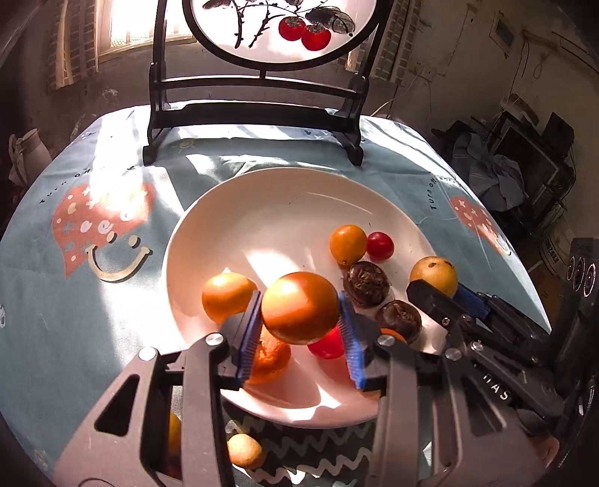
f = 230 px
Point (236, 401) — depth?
approximately 4.1 inches
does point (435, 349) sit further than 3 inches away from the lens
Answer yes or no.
yes
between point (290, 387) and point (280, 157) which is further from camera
point (280, 157)
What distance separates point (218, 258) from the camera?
approximately 7.6 inches
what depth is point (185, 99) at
approximately 29.1 inches
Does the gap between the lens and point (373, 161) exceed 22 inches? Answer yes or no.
no
